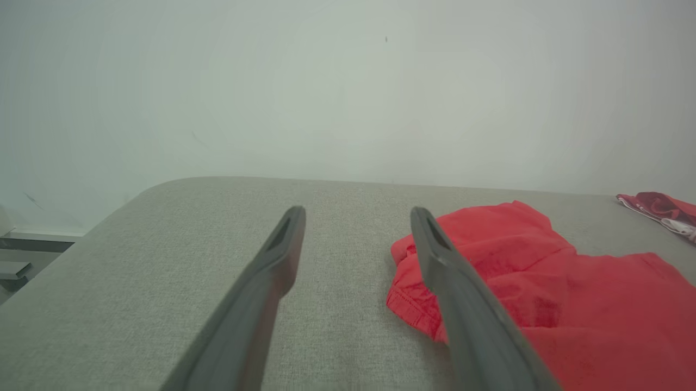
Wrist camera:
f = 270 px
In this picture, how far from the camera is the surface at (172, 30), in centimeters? Approximately 49.7 cm.
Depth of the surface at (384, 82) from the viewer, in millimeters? Close to 568 mm.
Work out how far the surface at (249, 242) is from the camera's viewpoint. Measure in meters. Looks like 0.301 m.
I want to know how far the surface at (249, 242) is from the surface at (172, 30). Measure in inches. Just about 19.5 in.
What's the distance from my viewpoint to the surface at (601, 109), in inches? 24.4 in or so.
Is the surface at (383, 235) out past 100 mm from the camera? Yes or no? Yes.
